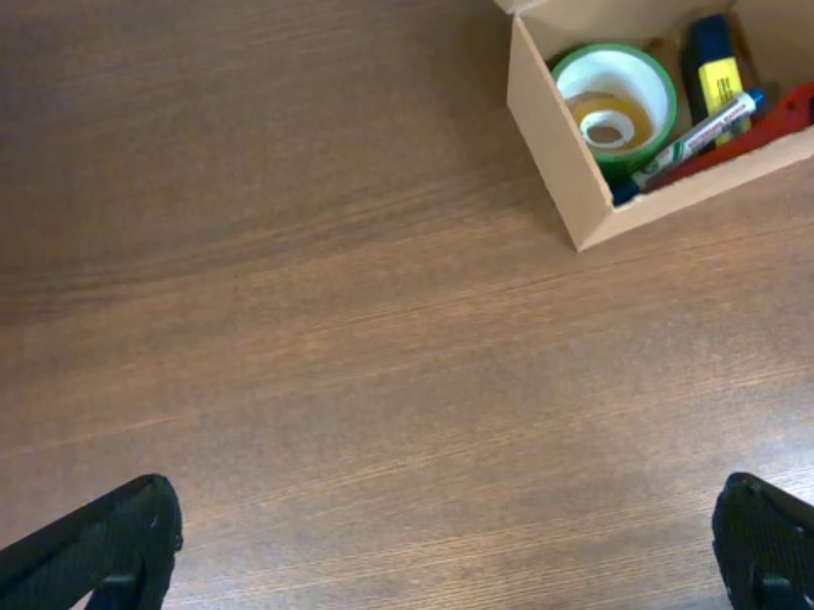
Please report the distance between the fingertips and the box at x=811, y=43. No need to be exact.
Answer: The box is 412 mm away.
